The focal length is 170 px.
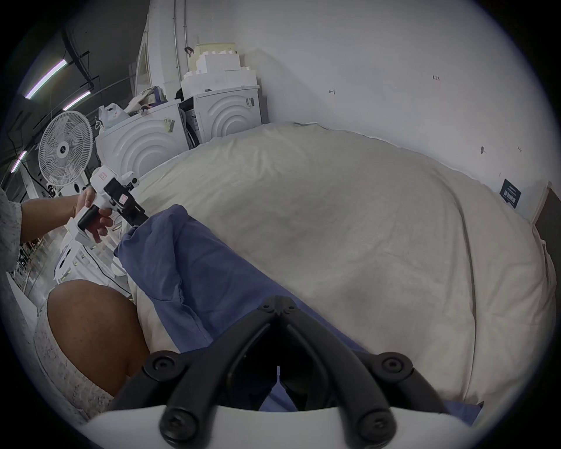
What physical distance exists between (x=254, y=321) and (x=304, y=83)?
1.34 meters

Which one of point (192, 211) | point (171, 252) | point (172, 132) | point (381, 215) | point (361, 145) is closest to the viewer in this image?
point (171, 252)

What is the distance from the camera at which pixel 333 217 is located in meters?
0.29

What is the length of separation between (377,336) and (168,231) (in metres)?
0.31

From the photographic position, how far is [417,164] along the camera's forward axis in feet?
1.53

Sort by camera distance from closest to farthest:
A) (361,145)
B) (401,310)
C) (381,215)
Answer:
1. (401,310)
2. (381,215)
3. (361,145)

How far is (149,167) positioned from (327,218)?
1.05 m

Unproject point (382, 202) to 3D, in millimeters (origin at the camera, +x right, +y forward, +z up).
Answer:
(214, 307, 46)

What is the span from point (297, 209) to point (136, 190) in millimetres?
696

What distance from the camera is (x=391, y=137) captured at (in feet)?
2.41

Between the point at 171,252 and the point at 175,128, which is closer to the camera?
the point at 171,252

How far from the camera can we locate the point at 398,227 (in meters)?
0.25

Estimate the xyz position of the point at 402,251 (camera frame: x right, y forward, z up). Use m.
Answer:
(0.194, 0.216, -0.043)

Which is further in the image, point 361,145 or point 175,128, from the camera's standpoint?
point 175,128

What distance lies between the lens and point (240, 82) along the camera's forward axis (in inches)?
37.12

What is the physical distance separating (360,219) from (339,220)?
40mm

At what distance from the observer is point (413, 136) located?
0.64 metres

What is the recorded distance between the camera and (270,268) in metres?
0.23

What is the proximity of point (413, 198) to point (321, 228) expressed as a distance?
262 millimetres

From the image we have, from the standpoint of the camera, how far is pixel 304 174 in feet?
1.36

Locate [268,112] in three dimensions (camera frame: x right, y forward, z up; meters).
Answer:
(-0.110, 1.270, 1.011)

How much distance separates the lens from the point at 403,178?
37.9 cm

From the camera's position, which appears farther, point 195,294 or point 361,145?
point 361,145
